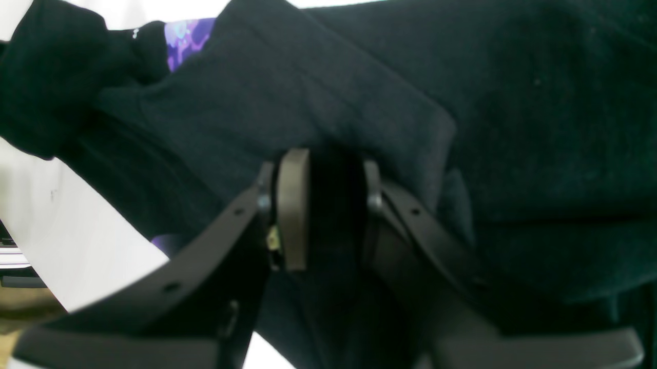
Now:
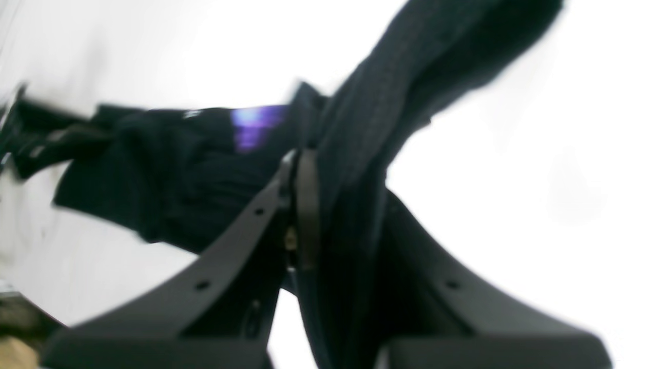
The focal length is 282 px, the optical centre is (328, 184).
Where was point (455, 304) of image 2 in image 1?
on the gripper
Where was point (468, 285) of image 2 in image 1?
on the gripper
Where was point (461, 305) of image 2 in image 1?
on the gripper
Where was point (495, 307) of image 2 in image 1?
on the gripper
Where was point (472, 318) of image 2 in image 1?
on the gripper
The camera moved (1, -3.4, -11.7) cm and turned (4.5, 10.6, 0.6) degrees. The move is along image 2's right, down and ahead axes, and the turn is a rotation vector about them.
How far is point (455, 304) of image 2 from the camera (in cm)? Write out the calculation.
Match in image 1: it moves with the camera, so can't triangulate
Estimated depth ≈ 5.1 cm
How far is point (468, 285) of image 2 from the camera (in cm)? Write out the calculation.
Match in image 1: it moves with the camera, so can't triangulate
Estimated depth ≈ 5.6 cm
